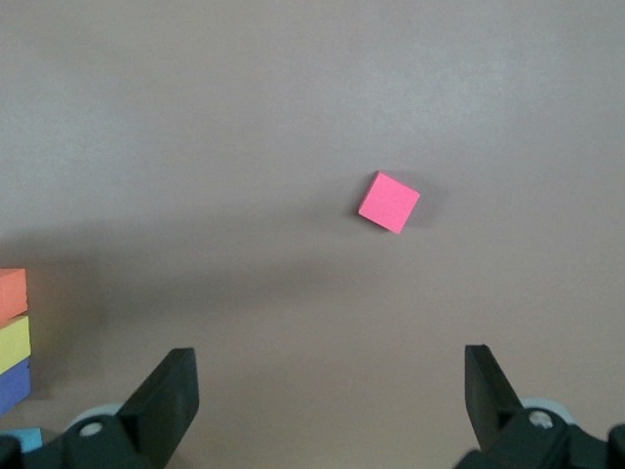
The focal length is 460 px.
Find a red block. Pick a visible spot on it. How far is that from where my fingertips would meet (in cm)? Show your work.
Where the fingertips would meet: at (331, 354), depth ≈ 16.4 cm
Red block: at (2, 299), depth ≈ 60.8 cm
Ahead = object depth − fingertip depth = 60.8 − 16.4 = 44.4 cm
Right of the fingertips ≈ -47.3 cm
Down from the fingertips ≈ 9.1 cm
Total distance = √(ahead² + right² + down²) = √(44.4² + (-47.3)² + 9.1²) = 65.5 cm
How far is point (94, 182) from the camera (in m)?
0.64
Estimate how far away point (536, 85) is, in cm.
63.0
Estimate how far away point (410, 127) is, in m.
0.64
